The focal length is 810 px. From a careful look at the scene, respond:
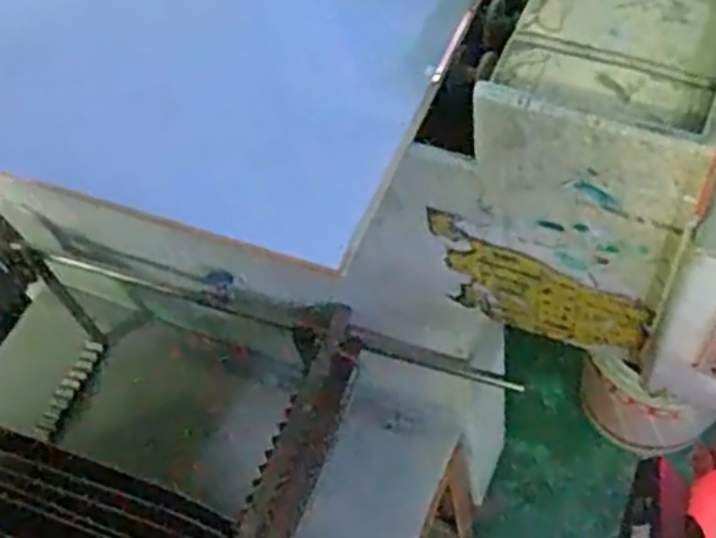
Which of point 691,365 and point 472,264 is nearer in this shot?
point 691,365

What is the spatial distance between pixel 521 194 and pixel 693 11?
6.07 inches

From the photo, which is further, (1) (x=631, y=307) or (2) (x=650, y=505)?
(1) (x=631, y=307)

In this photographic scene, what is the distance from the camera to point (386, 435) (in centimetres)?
96.3

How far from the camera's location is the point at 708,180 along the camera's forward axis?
1.439 ft

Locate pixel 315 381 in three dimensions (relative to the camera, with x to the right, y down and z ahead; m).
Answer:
(-0.039, 0.110, 0.778)

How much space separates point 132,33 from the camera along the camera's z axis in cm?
87.0

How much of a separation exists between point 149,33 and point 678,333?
61.3 centimetres

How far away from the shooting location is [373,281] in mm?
743

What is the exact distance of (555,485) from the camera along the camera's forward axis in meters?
1.416

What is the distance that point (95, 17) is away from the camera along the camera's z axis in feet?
2.840

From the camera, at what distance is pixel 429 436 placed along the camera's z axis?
95.5 centimetres

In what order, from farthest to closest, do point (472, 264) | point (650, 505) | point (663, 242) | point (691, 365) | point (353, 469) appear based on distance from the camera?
1. point (353, 469)
2. point (472, 264)
3. point (691, 365)
4. point (663, 242)
5. point (650, 505)

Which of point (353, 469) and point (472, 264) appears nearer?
point (472, 264)

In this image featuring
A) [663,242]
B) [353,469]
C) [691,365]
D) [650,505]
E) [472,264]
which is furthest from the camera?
[353,469]

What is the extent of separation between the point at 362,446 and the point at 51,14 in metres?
0.564

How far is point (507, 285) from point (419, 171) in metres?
0.129

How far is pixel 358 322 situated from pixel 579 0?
403 millimetres

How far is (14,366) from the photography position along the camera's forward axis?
1170mm

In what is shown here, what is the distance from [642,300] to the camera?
0.559 metres

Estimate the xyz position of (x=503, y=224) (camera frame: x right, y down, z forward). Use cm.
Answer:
(10.4, -3.0, 56.3)

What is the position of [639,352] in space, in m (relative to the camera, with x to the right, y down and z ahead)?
(0.224, 0.067, 0.614)

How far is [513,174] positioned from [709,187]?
0.121 metres
